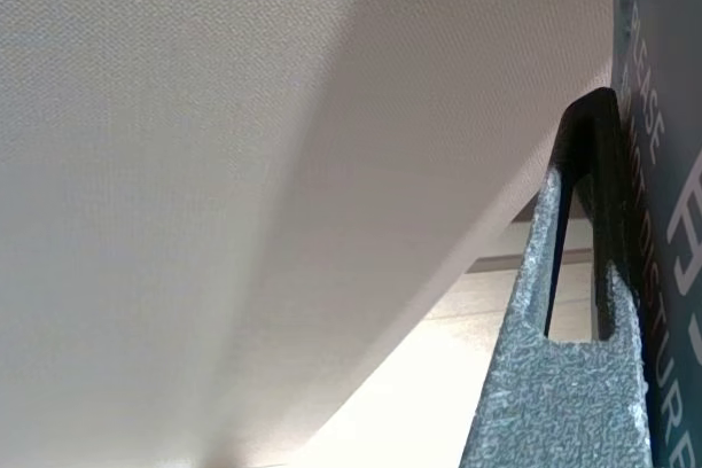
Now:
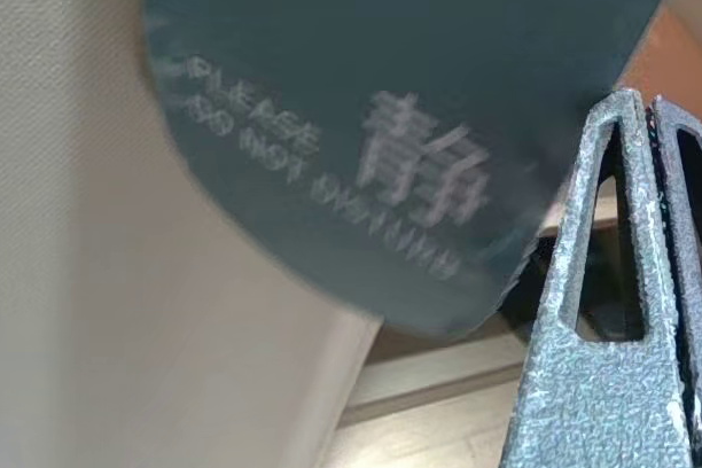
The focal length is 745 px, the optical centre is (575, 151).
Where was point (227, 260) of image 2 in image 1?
[433, 141]
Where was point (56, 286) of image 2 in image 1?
[276, 142]
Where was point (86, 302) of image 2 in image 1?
[296, 160]
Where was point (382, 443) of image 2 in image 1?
[450, 300]
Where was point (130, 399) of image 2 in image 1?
[302, 250]
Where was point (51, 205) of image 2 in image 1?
[297, 67]
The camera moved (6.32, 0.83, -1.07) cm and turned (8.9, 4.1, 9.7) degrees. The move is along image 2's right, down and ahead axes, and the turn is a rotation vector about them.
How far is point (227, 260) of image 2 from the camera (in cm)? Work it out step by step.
Match in image 1: (433, 141)
Lens distortion: small
Without the rotation = (433, 141) rotated by (-8.9, -4.1, -9.7) degrees = (385, 287)
Shift in x = 385 - 227 = 158 px
Pixels from centre = 385 - 575 = -190 px
Depth = (focal length · move right - pixels from centre · move ahead) / shift = (745 · 6.32 - (-190) · (-1.07)) / 158 = (4708.4 - 203.3) / 158 = 4505.1 / 158 = 28.5 cm
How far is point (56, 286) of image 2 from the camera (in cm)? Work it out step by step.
Match in image 1: (276, 142)
Lens distortion: small
Without the rotation = (276, 142) rotated by (-8.9, -4.1, -9.7) degrees = (220, 318)
Shift in x = 220 - 56 = 164 px
Pixels from centre = 220 - 575 = -355 px
Depth = (focal length · move right - pixels from centre · move ahead) / shift = (745 · 6.32 - (-355) · (-1.07)) / 164 = (4708.4 - 379.85) / 164 = 4328.55 / 164 = 26.4 cm
